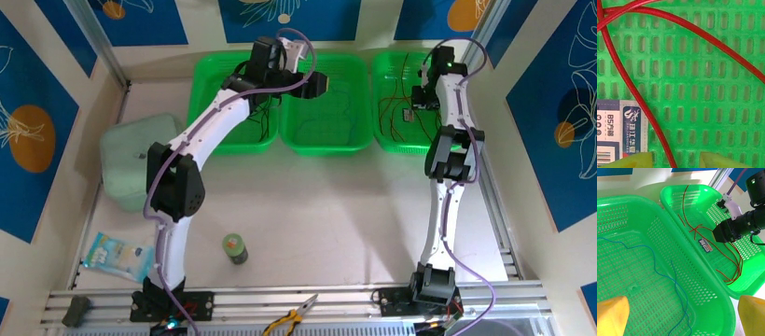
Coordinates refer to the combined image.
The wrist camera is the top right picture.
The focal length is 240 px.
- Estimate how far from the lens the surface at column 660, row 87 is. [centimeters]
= 12.0
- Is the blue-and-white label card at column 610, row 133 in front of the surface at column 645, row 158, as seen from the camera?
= Nope
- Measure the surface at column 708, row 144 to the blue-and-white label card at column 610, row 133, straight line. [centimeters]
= 5.1
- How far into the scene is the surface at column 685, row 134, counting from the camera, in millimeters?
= 123
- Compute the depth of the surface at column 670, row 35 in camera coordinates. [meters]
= 0.116
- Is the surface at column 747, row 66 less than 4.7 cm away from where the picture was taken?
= Nope
